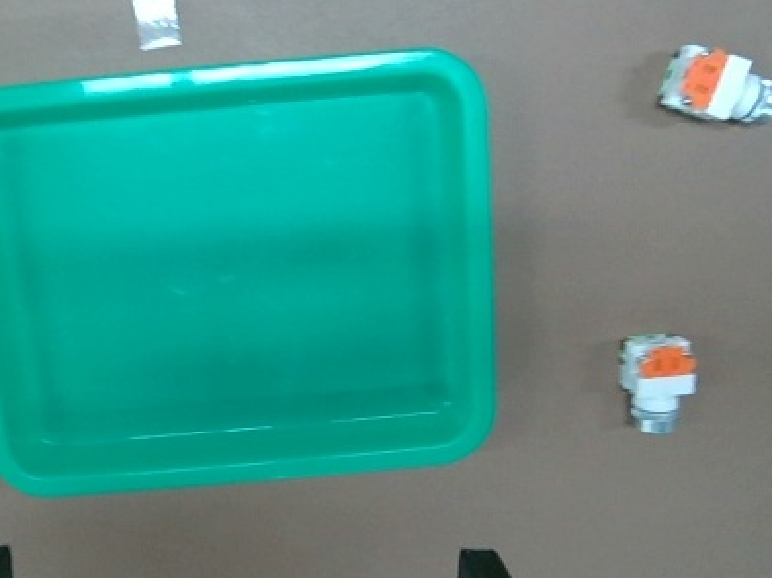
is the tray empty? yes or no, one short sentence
Yes, there is nothing inside the tray.
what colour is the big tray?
Green
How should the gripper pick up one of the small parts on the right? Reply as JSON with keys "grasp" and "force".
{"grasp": "close the jaws across the sides of the blocky body", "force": "gentle"}
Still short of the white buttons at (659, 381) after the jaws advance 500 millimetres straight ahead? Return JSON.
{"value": false}
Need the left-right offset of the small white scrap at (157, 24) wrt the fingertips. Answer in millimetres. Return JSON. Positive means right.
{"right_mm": -69}
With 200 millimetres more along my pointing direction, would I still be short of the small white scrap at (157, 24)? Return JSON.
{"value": true}
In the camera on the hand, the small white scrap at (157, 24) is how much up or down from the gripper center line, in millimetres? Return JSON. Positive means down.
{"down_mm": -192}
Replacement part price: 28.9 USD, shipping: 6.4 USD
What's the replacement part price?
28.9 USD
